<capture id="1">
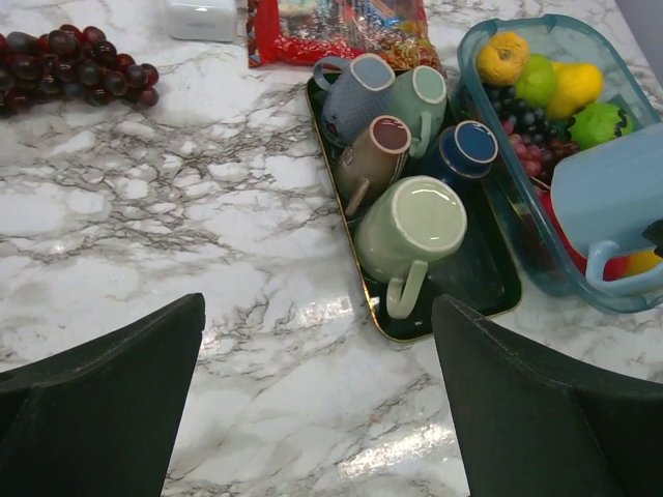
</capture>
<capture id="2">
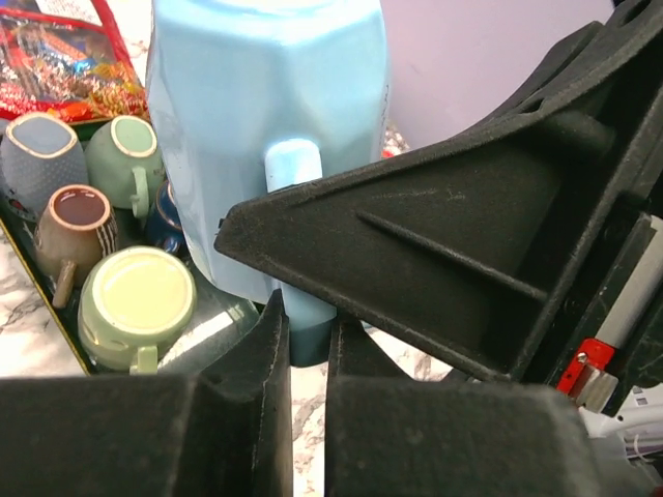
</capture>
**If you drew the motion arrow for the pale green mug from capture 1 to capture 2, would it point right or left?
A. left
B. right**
A

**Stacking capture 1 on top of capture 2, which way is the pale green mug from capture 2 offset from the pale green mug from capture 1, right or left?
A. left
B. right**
A

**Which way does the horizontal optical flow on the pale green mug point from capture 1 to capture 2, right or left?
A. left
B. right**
A

